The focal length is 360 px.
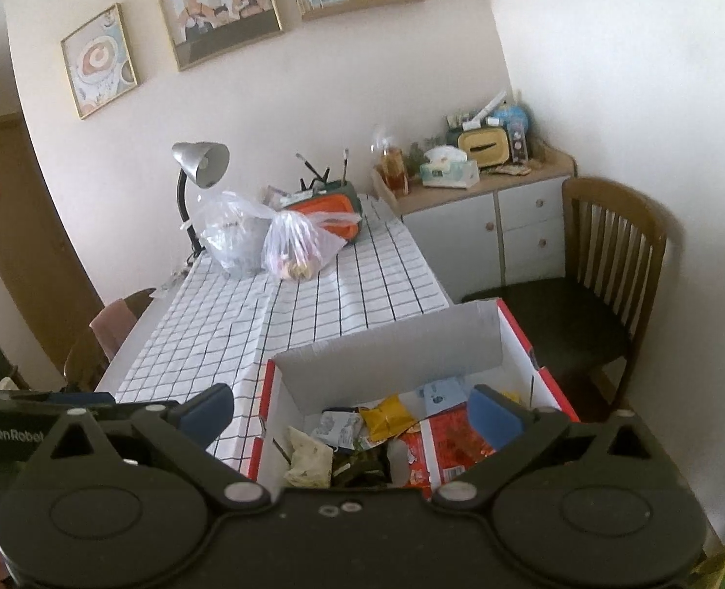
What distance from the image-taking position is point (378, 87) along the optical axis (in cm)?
107.7

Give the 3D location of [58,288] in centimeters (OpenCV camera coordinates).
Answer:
(-223.1, -6.4, 197.0)

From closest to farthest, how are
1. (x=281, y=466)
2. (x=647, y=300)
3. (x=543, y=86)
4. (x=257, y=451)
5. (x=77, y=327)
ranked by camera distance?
(x=257, y=451)
(x=281, y=466)
(x=647, y=300)
(x=543, y=86)
(x=77, y=327)

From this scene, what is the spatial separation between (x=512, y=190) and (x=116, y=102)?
137.0 centimetres

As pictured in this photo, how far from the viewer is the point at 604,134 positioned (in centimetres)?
75.0

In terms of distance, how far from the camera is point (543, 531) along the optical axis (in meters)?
0.04

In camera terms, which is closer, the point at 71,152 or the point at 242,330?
the point at 242,330

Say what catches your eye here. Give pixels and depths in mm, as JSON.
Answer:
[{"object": "box", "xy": [390, 342], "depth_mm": 409}]

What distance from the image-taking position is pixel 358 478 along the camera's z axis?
32.7 centimetres

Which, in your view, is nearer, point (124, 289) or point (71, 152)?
point (71, 152)

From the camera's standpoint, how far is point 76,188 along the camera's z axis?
105.5 cm

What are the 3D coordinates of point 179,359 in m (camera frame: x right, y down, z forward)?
(-0.369, 0.130, 0.659)

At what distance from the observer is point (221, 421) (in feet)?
0.36

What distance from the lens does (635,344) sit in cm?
74.7

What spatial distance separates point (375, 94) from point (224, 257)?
0.73 m

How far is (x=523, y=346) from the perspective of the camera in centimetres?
32.2

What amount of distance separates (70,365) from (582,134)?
5.320 ft

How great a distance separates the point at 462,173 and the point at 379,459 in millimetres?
846
